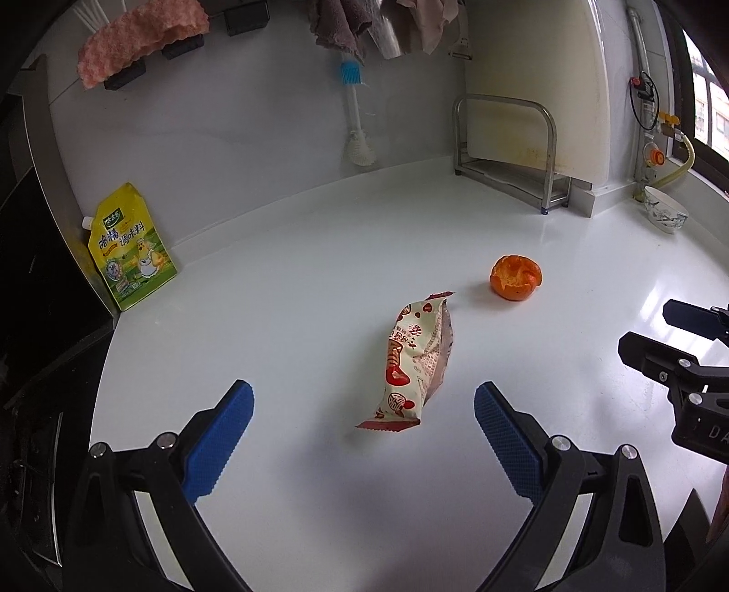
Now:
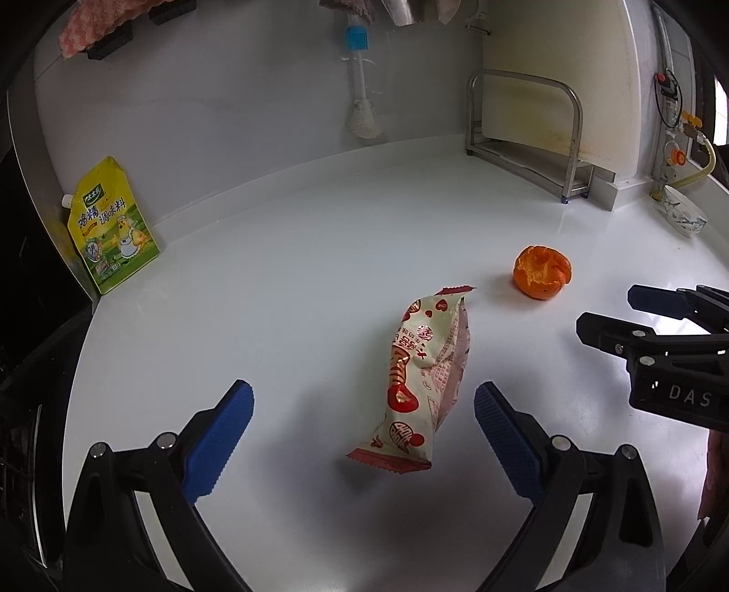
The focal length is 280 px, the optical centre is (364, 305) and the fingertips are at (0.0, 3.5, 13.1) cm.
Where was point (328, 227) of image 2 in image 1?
[331, 248]
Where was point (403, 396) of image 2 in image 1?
[397, 374]
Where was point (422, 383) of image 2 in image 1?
[413, 367]
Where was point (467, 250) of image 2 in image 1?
[452, 262]
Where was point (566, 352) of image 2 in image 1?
[540, 346]
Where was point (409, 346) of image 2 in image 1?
[402, 340]
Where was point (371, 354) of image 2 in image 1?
[370, 350]
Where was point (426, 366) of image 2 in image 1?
[417, 355]
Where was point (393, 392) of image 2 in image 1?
[389, 371]
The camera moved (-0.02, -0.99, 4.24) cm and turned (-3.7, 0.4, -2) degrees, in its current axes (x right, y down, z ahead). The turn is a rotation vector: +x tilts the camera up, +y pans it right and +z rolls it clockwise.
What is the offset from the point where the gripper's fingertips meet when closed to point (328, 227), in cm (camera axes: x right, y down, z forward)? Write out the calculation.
In image 1: (331, 248)
Lens distortion: small
With the camera's turn undone = (331, 248) rotated by (3.7, -0.4, 2) degrees = (331, 228)
Parallax in x = 331 − 328 = 3 px, too small to triangulate
Estimated depth ≈ 29.1 cm
Right of the camera ≈ -3.9 cm
Down from the camera ≈ -8.4 cm
From the fingertips = (right, down, depth) − fingertips = (-3.9, -8.4, 29.1) − (0.0, 3.5, 13.1) = (-3.9, -11.9, 16.0) cm
If I closed now, would that point be between the fingertips? no
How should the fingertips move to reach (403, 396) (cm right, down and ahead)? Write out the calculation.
In image 1: (397, 374)
Lens distortion: small
With the camera's turn undone = (397, 374) rotated by (3.7, -0.4, 2) degrees = (393, 356)
Parallax in y = 356 − 396 = -40 px
Pixels from centre = 356 − 305 = 51 px
Depth = (focal length × move down − pixels from centre × move ahead) ÷ parallax = (280 × (-0.99) − 51 × 4.24) ÷ (-40) = (-277.2 − 216.24) ÷ (-40) = -493.44 ÷ (-40) = 12.3 cm
Right of the camera ≈ 1.8 cm
Down from the camera ≈ 4.2 cm
From the fingertips = (right, down, depth) − fingertips = (1.8, 4.2, 12.3) − (0.0, 3.5, 13.1) = (1.8, 0.7, -0.8) cm
If I closed now, would that point be between the fingertips? yes
